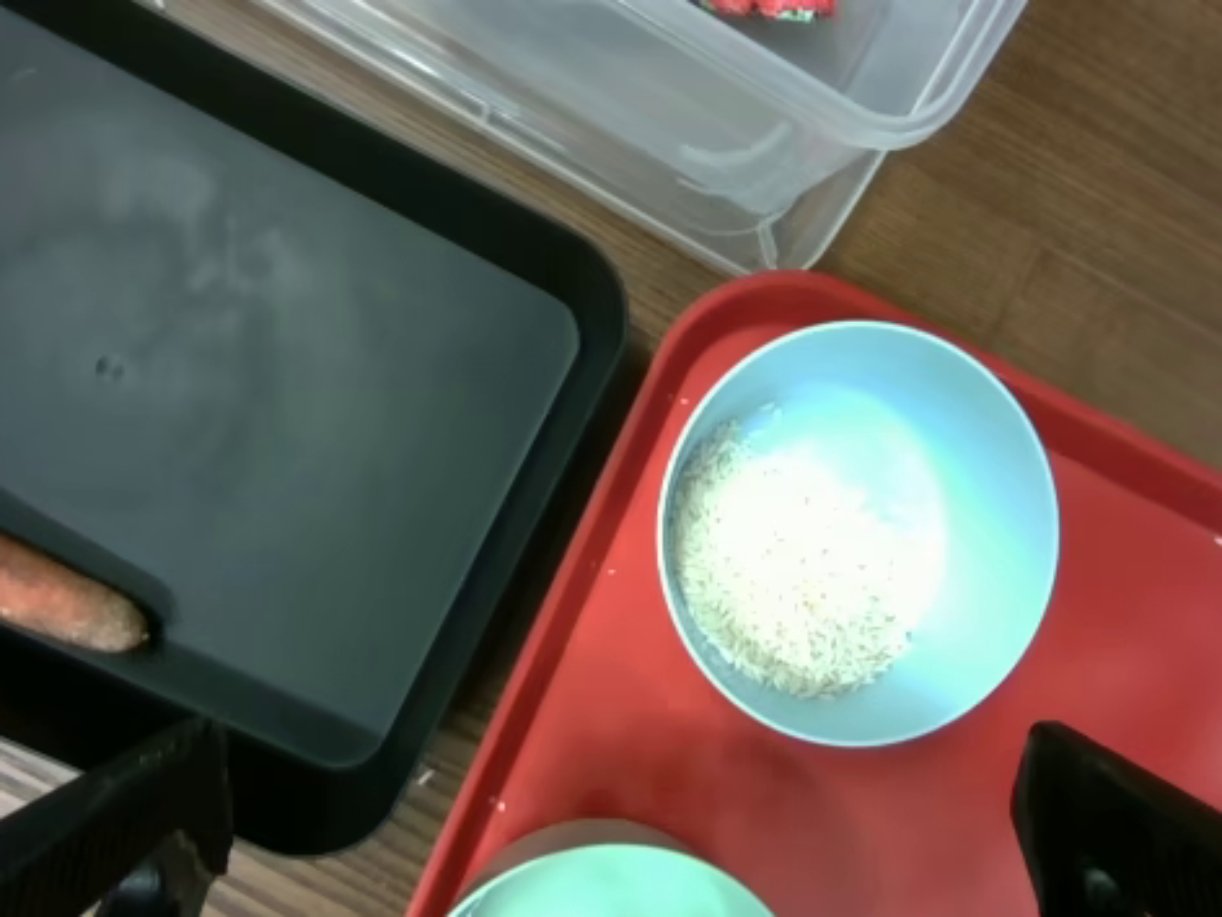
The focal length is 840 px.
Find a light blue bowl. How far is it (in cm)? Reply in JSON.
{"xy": [866, 389], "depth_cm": 26.7}
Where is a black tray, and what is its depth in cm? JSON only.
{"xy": [231, 363], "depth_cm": 25.5}
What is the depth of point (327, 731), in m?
0.259
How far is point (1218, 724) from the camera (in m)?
0.302
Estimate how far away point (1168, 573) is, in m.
0.299
